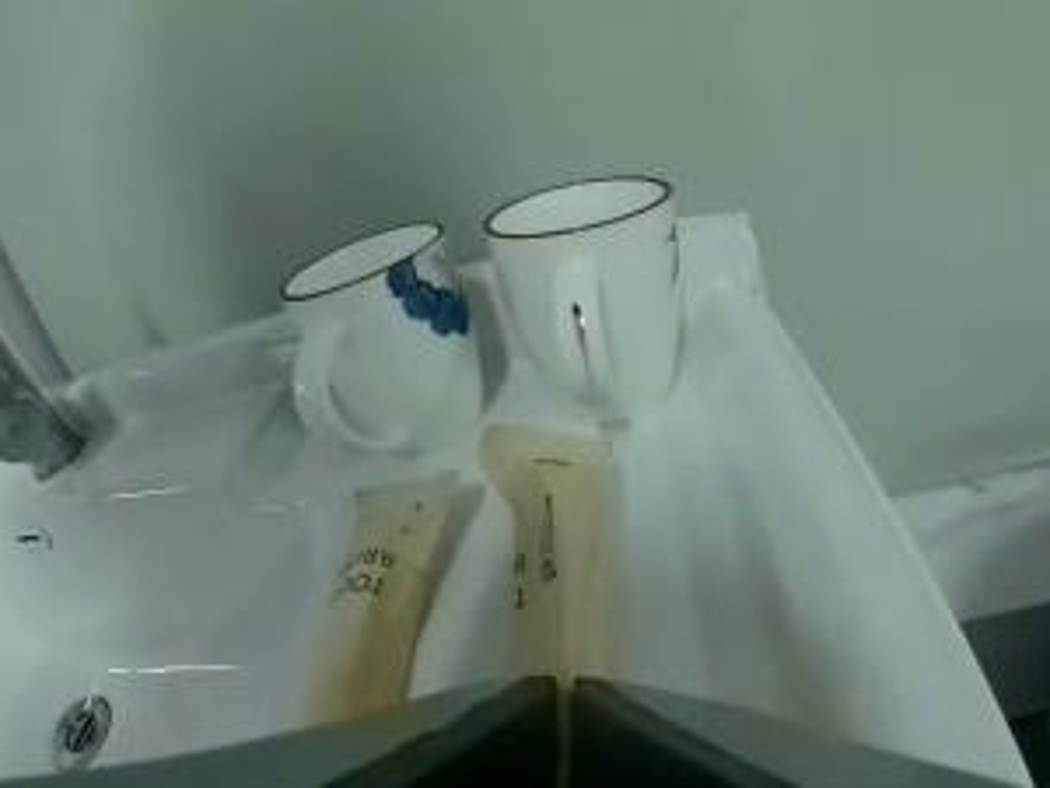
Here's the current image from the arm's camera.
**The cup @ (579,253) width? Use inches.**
approx. 2.7 inches

